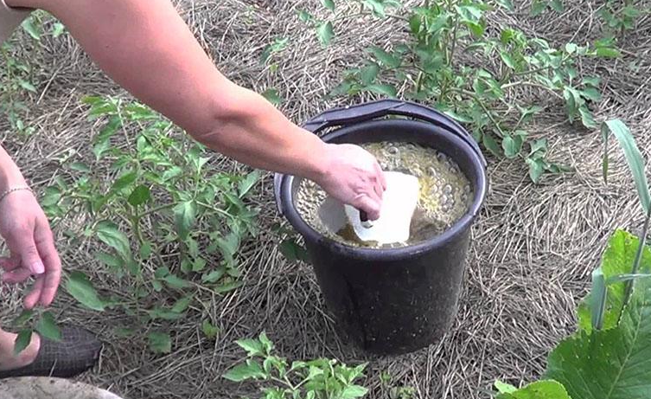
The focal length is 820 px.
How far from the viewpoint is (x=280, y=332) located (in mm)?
2160

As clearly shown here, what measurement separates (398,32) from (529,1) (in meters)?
0.49

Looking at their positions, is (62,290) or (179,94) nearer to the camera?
(179,94)

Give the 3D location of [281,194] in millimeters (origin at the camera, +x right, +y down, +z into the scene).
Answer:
(-96, -11, 1787)

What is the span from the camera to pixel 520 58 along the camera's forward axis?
2325mm

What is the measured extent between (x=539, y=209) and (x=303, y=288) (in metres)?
0.72

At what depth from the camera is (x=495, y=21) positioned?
2850mm

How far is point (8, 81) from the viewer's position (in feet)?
9.03

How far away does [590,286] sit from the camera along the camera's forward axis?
220 cm

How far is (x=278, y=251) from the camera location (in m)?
2.28

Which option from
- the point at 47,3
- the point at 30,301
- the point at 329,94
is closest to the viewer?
the point at 47,3

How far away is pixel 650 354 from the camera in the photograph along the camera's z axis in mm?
1306

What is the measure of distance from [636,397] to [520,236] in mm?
1030

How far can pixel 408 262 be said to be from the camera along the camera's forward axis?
68.1 inches

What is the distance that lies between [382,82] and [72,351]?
1235 millimetres

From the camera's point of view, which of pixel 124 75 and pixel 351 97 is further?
pixel 351 97

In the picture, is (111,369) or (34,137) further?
(34,137)

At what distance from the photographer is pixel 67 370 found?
2.10 metres

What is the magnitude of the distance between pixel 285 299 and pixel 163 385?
15.2 inches

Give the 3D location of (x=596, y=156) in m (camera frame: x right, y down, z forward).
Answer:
(0.81, -0.13, 2.47)

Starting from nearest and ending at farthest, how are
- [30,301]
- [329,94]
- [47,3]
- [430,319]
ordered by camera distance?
[47,3] → [30,301] → [430,319] → [329,94]

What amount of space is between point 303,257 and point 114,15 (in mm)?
1032

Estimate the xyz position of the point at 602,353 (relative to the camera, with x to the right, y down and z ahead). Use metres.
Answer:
(0.45, 0.25, 1.34)
